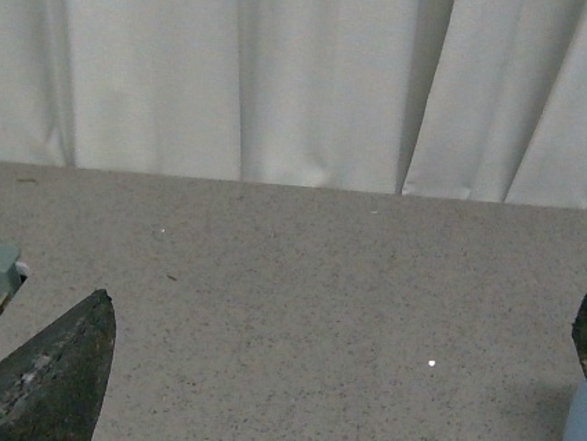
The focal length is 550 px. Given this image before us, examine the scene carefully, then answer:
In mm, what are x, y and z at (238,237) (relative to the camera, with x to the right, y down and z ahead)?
(-57, 17, 573)

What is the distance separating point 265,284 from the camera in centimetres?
51.8

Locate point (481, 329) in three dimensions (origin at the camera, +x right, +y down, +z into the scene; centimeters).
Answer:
(16.6, 9.7, 49.0)

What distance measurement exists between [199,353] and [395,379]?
0.158 m

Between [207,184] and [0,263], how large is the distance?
0.799 feet

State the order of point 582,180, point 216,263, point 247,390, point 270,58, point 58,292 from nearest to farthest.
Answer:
point 247,390
point 58,292
point 216,263
point 270,58
point 582,180

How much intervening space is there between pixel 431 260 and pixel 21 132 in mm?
495

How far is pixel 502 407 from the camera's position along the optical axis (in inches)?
16.69

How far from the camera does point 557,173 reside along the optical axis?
2.077 ft

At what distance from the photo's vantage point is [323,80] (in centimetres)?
59.4

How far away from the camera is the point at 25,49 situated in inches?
23.53

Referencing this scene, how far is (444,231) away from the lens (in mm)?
606

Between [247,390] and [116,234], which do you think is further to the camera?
[116,234]

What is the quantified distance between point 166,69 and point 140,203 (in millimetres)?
149

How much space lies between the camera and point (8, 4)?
565 mm

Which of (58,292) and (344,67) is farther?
(344,67)

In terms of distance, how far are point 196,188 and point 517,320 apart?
36.9 cm

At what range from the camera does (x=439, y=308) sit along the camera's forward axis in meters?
0.507

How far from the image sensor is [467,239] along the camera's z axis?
597 millimetres

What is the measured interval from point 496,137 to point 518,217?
0.097 m

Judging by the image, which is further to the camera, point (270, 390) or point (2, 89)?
point (2, 89)

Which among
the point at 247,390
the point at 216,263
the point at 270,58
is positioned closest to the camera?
the point at 247,390

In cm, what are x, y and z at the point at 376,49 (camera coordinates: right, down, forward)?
(8.5, -17.6, 56.3)
